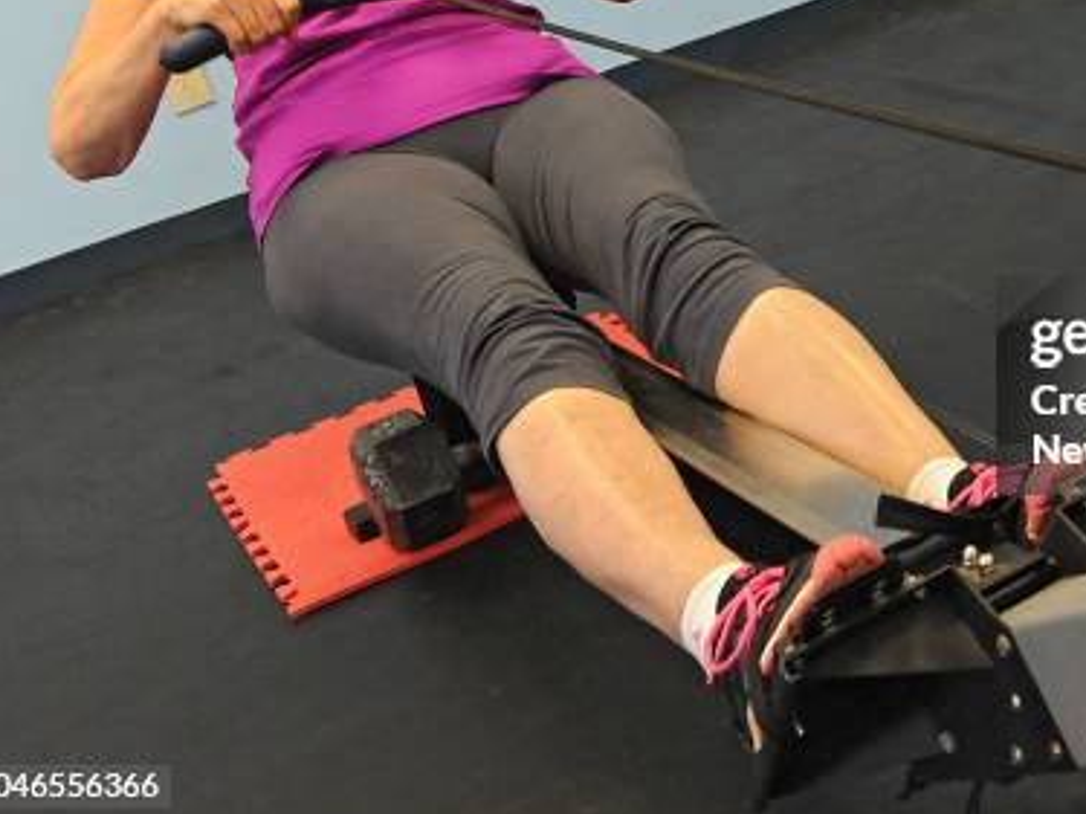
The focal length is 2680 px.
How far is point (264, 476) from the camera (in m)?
3.266
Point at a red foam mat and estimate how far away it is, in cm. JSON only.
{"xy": [320, 493], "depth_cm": 319.0}
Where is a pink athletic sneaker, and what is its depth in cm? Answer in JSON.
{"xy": [774, 627], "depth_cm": 218.8}
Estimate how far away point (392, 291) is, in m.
2.602
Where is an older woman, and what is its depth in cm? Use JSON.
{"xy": [459, 143], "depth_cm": 281.0}
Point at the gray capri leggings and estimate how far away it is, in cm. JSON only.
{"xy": [502, 241], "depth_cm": 266.6}
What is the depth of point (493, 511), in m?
3.050
